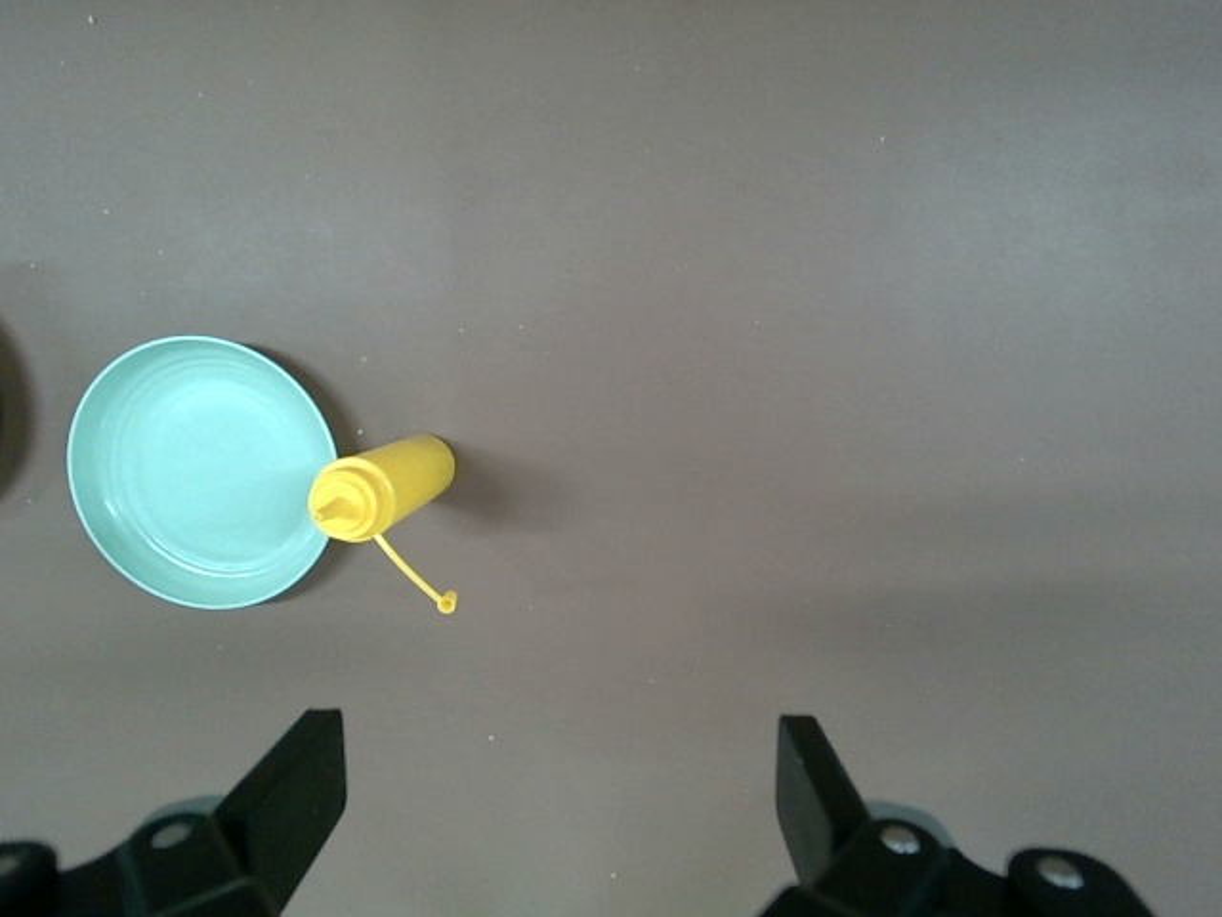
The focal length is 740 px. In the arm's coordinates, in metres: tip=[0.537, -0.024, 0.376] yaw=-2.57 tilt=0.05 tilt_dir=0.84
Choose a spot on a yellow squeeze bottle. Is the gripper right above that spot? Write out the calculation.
Yellow squeeze bottle: at (367, 491)
Where the gripper would land: (618, 478)
Error right in the picture ≈ -0.127 m
Error up in the picture ≈ 0.016 m
Picture right, in the arm's axes = (cos(yaw), sin(yaw)) = (cos(-2.57), sin(-2.57)) = (-0.841, -0.541)
Picture up, in the arm's axes = (-sin(yaw), cos(yaw)) = (0.541, -0.841)
Move = error right × picture right + error up × picture up = -0.127 × (-0.841, -0.541) + 0.016 × (0.541, -0.841) = (0.115, 0.055) m
Goal = tip + move = (0.537, -0.024) + (0.115, 0.055) = (0.652, 0.031) m
Length of the move = √(0.115² + 0.055²) = 0.127 m
Lined up (within 0.02 m)? 0.127 ≥ 0.02, so no
